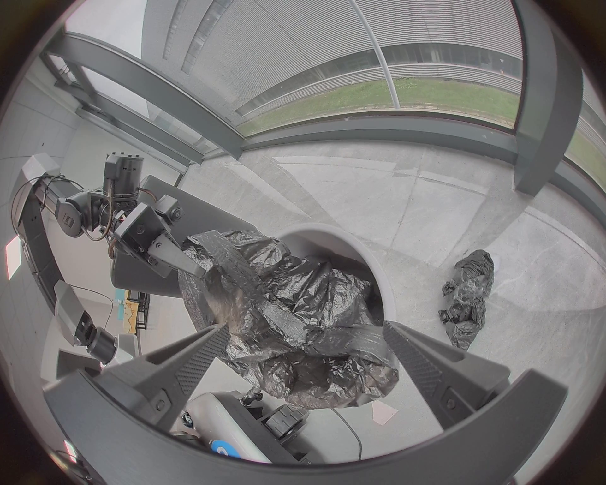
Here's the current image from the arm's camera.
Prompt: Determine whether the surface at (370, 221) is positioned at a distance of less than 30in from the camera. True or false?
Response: true

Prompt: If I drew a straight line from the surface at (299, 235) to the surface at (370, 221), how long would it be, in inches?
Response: 10.1

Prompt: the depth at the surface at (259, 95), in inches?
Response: 21.8

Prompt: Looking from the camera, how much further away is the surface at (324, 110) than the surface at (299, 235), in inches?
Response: 11.6

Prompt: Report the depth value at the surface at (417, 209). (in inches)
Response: 13.4

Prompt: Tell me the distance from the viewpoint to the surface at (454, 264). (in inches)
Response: 10.5

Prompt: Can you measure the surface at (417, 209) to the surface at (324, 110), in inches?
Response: 19.9

